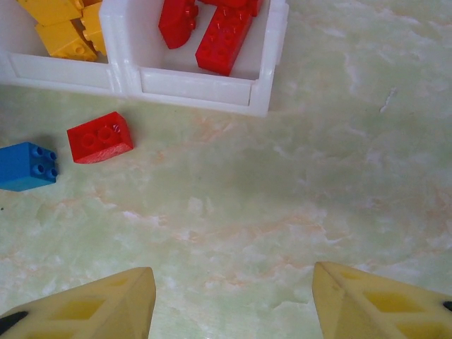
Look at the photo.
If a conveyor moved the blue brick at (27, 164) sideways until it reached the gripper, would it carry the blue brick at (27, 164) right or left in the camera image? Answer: right
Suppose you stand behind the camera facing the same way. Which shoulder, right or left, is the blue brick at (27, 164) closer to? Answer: left
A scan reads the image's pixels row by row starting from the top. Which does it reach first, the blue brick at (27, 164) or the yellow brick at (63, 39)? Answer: the yellow brick
